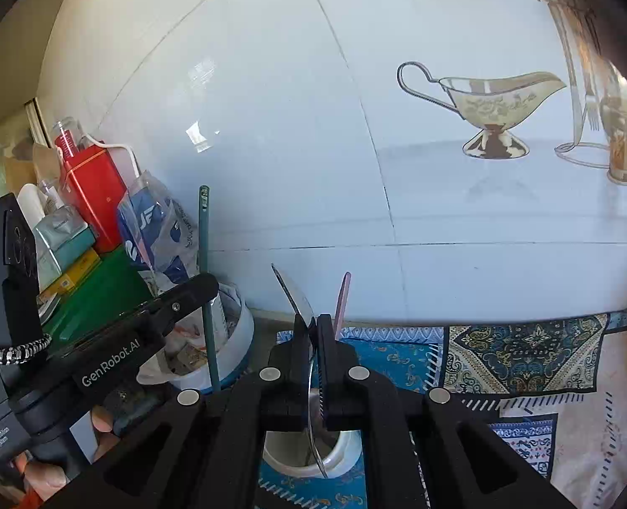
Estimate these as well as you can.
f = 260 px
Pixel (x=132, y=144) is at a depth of 12 inches.
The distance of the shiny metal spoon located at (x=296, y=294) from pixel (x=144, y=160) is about 13 inches.
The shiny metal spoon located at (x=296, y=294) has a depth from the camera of 5 inches.
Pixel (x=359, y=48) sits 6 inches from the camera.
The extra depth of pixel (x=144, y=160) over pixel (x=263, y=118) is 4 inches.
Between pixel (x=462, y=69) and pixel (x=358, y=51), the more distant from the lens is pixel (x=358, y=51).
